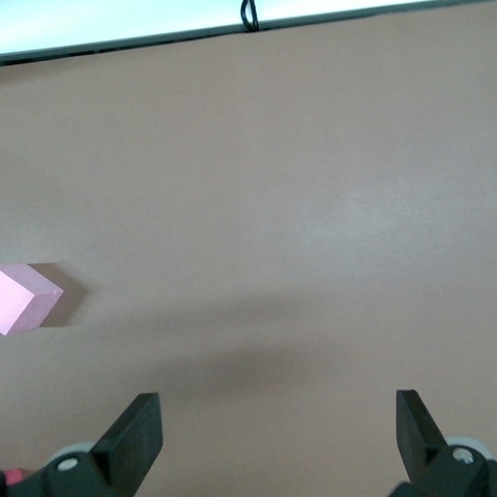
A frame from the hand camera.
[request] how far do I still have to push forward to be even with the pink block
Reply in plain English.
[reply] Approximately 30.2 cm.
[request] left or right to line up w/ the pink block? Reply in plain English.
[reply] For the pink block, it's left.
